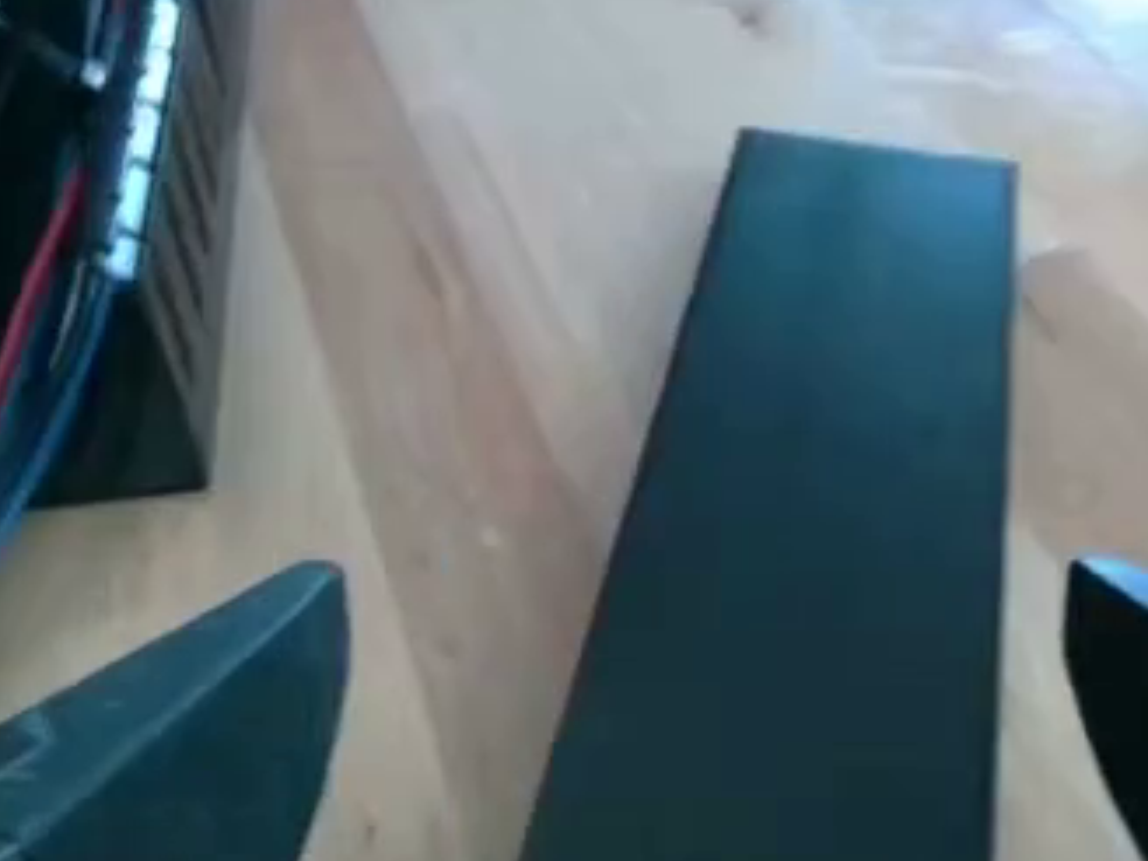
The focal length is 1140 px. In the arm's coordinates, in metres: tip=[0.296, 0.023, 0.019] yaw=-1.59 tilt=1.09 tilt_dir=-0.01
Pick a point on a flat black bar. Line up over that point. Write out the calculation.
Flat black bar: at (838, 421)
Spot straight below the gripper: (702, 744)
Offset right in the image: about 0.021 m
Offset up in the image: about 0.049 m
Image right, in the arm's axes = (cos(yaw), sin(yaw)) = (cos(-1.59), sin(-1.59)) = (-0.019, -1.000)
Image up, in the arm's axes = (-sin(yaw), cos(yaw)) = (1.000, -0.019)
Move = offset right * image right + offset up * image up = 0.021 * (-0.019, -1.000) + 0.049 * (1.000, -0.019) = (0.049, -0.022) m
Target = tip + move = (0.296, 0.023) + (0.049, -0.022) = (0.345, 0.001) m
Length of the move = sqrt(0.049^2 + (-0.022)^2) = 0.054 m
Lined up before moving (within 0.02 m)? 0.054 >= 0.02, so no
